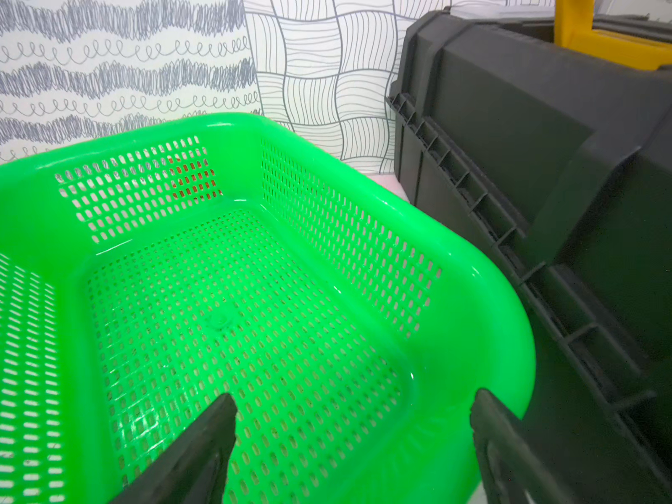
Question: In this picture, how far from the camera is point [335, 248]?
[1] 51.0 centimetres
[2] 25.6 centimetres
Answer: 2

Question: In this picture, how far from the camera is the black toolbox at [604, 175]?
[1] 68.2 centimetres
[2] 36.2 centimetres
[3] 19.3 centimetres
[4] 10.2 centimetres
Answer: 4

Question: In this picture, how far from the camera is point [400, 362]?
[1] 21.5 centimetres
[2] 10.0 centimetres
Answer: 1

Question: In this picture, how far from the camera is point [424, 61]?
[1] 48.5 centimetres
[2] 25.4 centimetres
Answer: 2

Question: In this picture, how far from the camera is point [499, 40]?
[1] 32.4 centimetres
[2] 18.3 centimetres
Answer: 2

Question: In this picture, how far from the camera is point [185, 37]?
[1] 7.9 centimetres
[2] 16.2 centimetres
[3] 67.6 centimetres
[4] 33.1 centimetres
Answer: 4

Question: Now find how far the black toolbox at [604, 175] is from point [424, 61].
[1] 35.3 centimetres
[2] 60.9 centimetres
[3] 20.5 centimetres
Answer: 3

